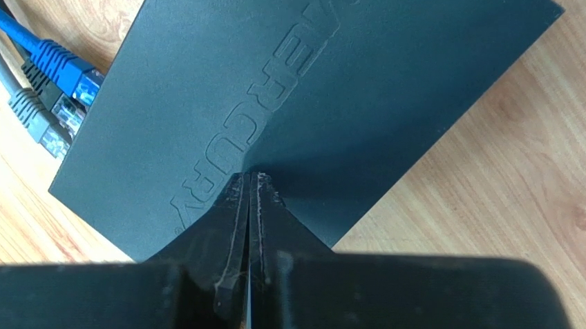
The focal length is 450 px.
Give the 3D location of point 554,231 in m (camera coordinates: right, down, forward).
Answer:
(0.090, 0.023, 0.165)

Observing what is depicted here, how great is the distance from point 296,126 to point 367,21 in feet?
0.12

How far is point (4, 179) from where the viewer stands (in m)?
0.21

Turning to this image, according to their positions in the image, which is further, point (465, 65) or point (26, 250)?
point (26, 250)

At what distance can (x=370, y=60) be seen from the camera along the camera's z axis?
129 mm

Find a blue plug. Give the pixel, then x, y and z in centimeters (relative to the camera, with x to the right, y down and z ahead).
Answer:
[67,76], at (-8.7, -3.4, 16.1)

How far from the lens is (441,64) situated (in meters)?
0.13

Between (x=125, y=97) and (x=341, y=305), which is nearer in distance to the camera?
(x=341, y=305)

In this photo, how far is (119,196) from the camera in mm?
165

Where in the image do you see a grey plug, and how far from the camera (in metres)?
(36,114), 0.173 metres

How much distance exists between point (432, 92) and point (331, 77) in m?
0.03

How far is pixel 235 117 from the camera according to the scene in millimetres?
144

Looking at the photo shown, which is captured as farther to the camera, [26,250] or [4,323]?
[26,250]

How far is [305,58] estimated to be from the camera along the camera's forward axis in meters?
0.13

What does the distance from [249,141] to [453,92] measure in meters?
0.06

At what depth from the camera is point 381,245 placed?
0.18m

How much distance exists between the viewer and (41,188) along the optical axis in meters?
0.21

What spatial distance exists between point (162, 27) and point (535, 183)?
135mm

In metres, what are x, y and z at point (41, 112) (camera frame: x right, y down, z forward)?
(-0.104, -0.021, 0.173)
